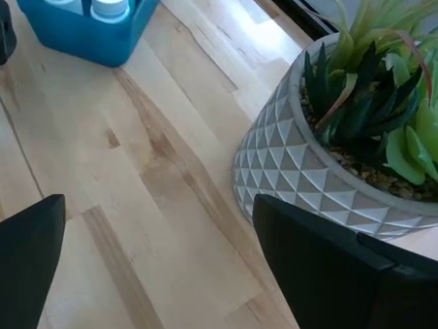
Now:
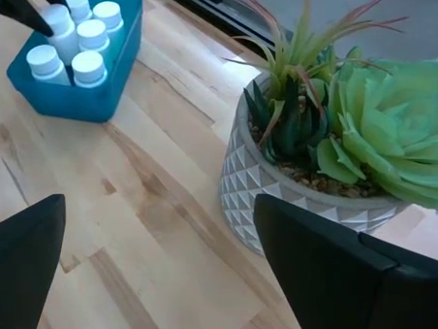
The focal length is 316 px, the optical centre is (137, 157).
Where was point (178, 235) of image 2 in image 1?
[182, 204]
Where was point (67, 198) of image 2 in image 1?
[64, 145]
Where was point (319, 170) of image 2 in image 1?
[385, 163]
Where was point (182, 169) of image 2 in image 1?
[195, 133]
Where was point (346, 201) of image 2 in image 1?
[404, 202]
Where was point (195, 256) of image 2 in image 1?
[197, 229]
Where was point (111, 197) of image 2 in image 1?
[114, 151]
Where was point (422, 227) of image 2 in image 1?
[433, 234]
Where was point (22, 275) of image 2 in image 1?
on the gripper
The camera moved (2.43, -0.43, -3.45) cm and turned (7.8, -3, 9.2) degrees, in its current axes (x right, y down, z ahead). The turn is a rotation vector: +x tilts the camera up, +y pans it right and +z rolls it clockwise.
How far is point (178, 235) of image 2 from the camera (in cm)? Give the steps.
In image 1: (182, 204)
Lens distortion: small
Corrected for the turn = (182, 204) rotated by (-7.8, 3, -9.2) degrees = (211, 240)
Shift in x = 211 - 178 = 33 px
Pixels from centre = 211 - 137 = 74 px
Depth = (focal length * move right - pixels from centre * move ahead) / shift = (316 * 2.43 - 74 * (-3.45)) / 33 = (767.88 - (-255.3)) / 33 = 1023.18 / 33 = 31.0 cm
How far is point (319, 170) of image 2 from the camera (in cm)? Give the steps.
In image 1: (385, 163)
Lens distortion: small
Corrected for the turn = (385, 163) rotated by (-7.8, 3, -9.2) degrees = (415, 164)
Shift in x = 415 - 319 = 96 px
Pixels from centre = 415 - 137 = 278 px
Depth = (focal length * move right - pixels from centre * move ahead) / shift = (316 * 2.43 - 278 * (-3.45)) / 96 = (767.88 - (-959.1)) / 96 = 1726.98 / 96 = 18.0 cm
